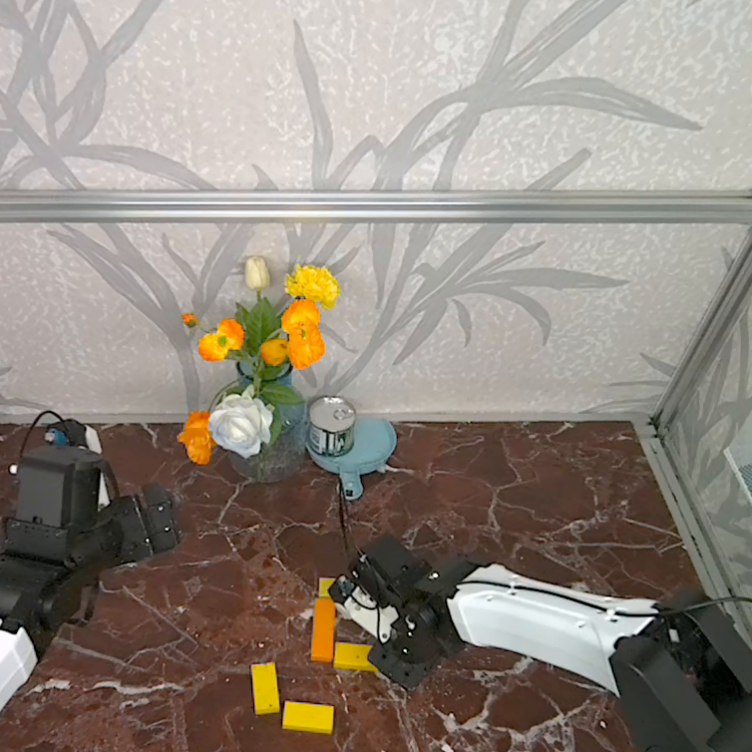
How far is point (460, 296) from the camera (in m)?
1.099
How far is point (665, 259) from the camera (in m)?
1.054
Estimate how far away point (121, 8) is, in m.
0.810
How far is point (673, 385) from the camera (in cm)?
120.5
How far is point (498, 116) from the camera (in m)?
0.902
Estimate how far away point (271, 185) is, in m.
0.963
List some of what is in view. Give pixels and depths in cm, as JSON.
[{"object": "short yellow wooden block", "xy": [298, 715], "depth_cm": 90.3}, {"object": "blue glass vase", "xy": [262, 383], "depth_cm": 101.6}, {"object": "small yellow wooden block", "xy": [264, 675], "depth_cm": 93.1}, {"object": "artificial flower bouquet", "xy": [281, 328], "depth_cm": 78.6}, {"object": "silver metal can", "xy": [331, 415], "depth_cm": 116.3}]
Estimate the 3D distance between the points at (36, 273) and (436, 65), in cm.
60.2
